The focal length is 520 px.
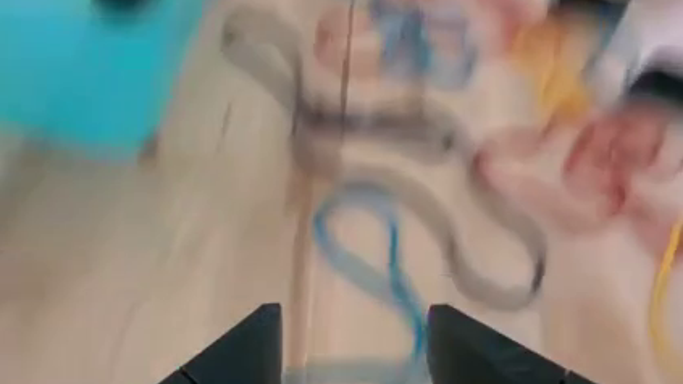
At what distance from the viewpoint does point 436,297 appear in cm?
21.0

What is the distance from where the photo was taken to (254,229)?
207mm

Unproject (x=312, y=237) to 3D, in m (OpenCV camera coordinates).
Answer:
(-0.012, 0.019, 0.213)

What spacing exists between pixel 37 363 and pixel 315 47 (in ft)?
0.69

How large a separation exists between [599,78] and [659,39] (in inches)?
3.90

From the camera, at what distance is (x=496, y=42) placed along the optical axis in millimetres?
348

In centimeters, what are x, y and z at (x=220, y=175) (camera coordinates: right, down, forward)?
(-5.2, -0.7, 22.0)

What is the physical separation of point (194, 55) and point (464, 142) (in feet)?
0.47

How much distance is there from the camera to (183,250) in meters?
0.19

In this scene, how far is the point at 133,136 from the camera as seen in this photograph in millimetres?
220

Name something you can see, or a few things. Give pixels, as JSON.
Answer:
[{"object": "blue band", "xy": [377, 288]}]

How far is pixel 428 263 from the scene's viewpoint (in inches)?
8.66

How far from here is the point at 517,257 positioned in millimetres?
235

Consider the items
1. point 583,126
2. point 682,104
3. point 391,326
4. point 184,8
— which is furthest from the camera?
point 682,104

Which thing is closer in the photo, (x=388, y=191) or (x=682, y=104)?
(x=388, y=191)

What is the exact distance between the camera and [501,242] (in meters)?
0.24

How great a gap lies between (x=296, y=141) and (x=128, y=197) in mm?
80

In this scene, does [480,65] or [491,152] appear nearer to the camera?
[491,152]
